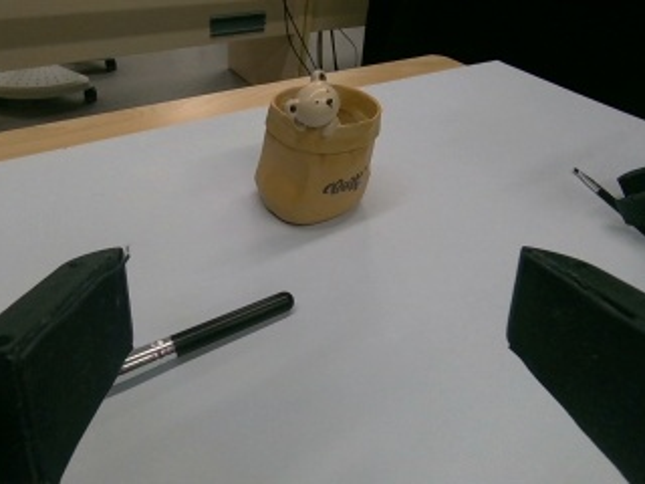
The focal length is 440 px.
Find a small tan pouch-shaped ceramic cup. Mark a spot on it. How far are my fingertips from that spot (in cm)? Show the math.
Where the fingertips would meet: pixel (312, 271), depth ≈ 11.4 cm
Small tan pouch-shaped ceramic cup: pixel (313, 166), depth ≈ 28.6 cm
Ahead = object depth − fingertip depth = 28.6 − 11.4 = 17.2 cm
Right of the fingertips ≈ 1.5 cm
Down from the fingertips ≈ -5.7 cm
Distance = √(ahead² + right² + down²) = √(17.2² + 1.5² + (-5.7)²) = 18.2 cm
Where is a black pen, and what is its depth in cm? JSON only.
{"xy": [218, 327], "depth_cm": 23.5}
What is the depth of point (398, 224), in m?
0.328
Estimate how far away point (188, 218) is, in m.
0.318
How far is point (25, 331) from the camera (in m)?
0.064
